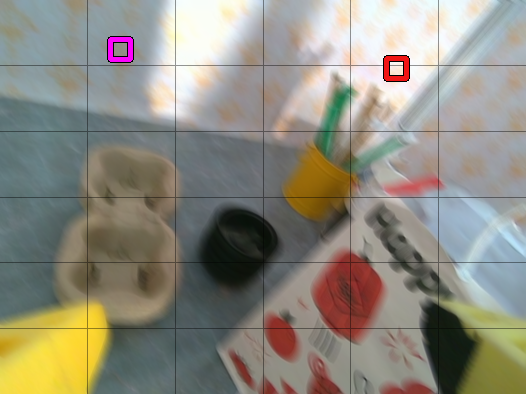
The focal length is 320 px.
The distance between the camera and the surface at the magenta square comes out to 507 millimeters.
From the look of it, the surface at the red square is 730 millimeters from the camera.
